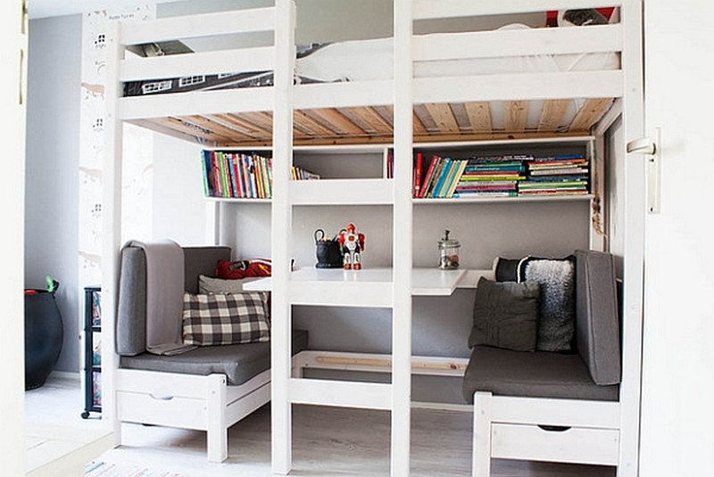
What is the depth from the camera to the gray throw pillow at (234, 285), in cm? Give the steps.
Edges: (199, 275), (261, 278)
True size across the line of sight ≈ 33.8 cm
Size in the image = √((261 - 199)² + (278 - 275)²) = 62 px
Focal length ≈ 590 px
Distance = focal length · true size / size in the image = 590 · 33.8 / 62 = 321.6 cm
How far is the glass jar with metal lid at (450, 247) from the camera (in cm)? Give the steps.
Edges: (448, 229), (450, 269)
True size across the line of sight ≈ 21.9 cm
Size in the image = √((450 - 448)² + (269 - 229)²) = 40 px
Distance = focal length · true size / size in the image = 590 · 21.9 / 40 = 323.0 cm
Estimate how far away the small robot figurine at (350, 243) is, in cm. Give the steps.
Edges: (350, 222), (350, 269)
True size across the line of sight ≈ 25.4 cm
Size in the image = 269 - 222 = 47 px
Distance = focal length · true size / size in the image = 590 · 25.4 / 47 = 318.9 cm
